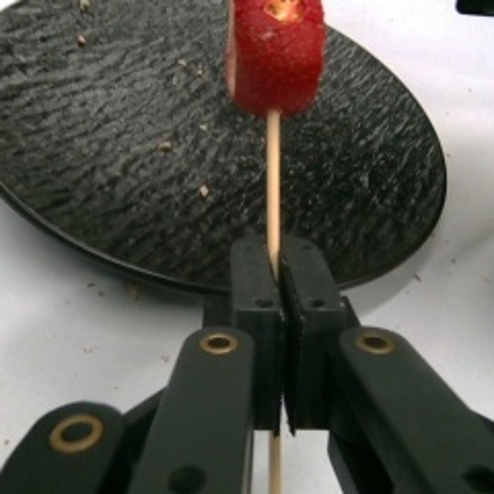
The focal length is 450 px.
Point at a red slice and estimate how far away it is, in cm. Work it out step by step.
Location: (276, 31)
Endpoints: (227, 58), (322, 58)
Size in the image = 322 − 227 = 95 px
True size ≈ 1.9 cm
Distance = focal length × true size ÷ size in the image = 450 × 1.9 ÷ 95 = 9.0 cm
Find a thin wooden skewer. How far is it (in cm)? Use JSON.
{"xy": [274, 462], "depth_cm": 8.8}
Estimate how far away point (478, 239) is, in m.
0.209
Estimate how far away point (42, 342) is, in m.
0.135
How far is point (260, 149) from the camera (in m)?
0.200
